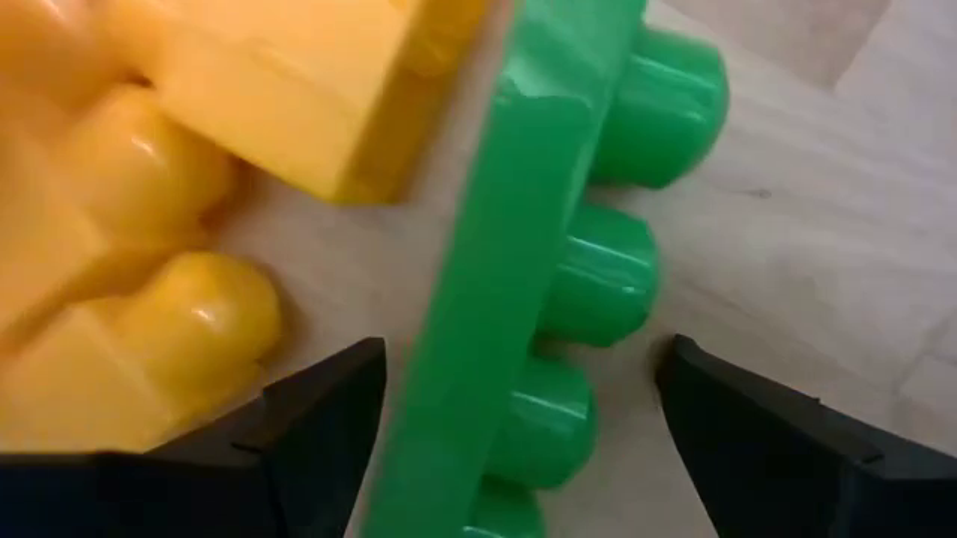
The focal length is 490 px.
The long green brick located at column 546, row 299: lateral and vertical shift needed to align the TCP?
Right by 0.1 centimetres, then up by 2.1 centimetres.
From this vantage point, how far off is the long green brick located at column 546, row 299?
8.7 centimetres.
